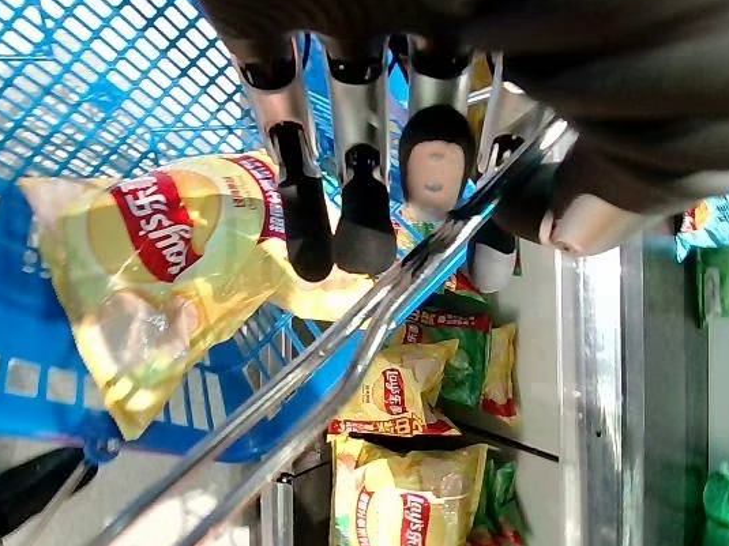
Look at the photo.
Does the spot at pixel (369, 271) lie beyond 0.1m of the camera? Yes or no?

yes

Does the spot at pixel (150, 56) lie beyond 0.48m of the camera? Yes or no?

no

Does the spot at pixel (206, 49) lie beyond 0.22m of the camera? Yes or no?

yes

